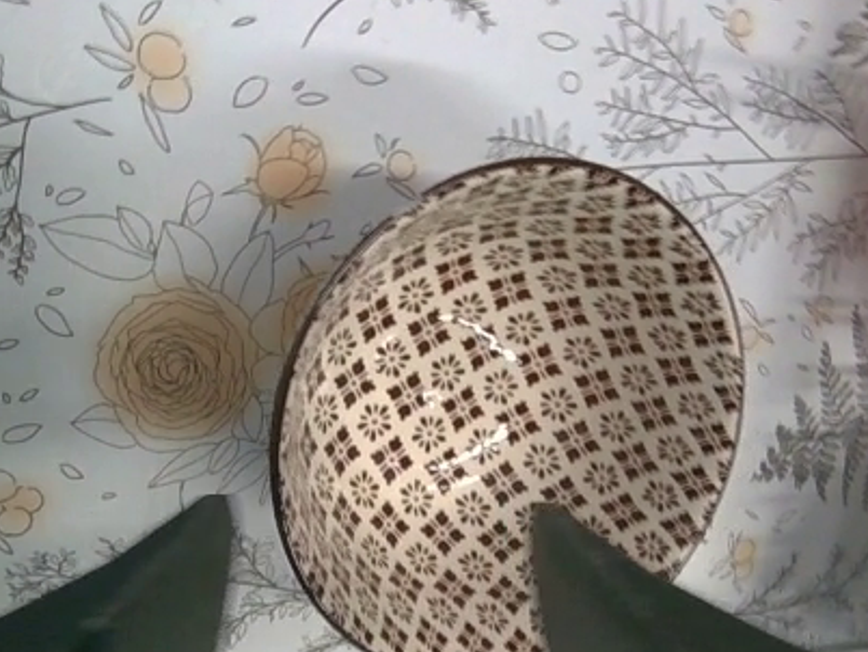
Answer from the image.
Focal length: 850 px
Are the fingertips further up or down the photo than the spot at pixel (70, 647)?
Up
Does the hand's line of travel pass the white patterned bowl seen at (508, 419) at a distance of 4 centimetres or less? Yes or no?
No
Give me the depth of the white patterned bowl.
23.6 centimetres
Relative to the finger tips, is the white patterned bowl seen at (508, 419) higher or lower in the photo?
Higher
